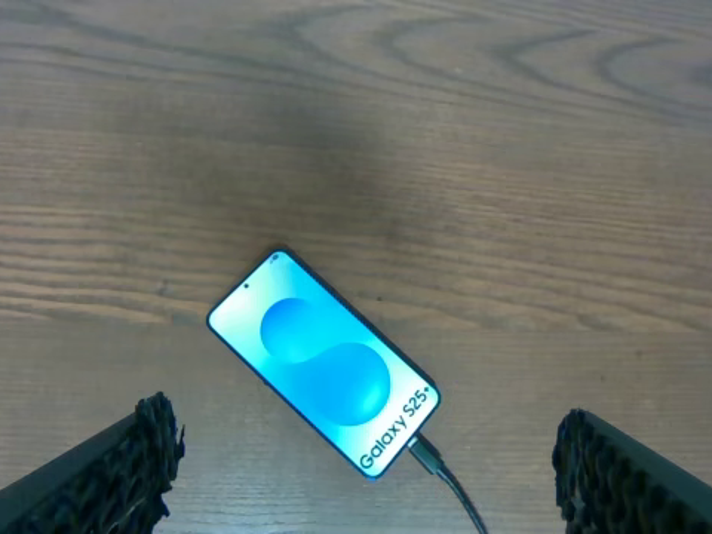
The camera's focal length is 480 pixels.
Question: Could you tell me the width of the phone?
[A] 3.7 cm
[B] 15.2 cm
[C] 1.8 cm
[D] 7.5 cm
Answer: D

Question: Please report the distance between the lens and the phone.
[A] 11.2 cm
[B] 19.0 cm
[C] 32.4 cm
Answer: C

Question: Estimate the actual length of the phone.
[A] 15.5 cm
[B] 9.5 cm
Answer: A

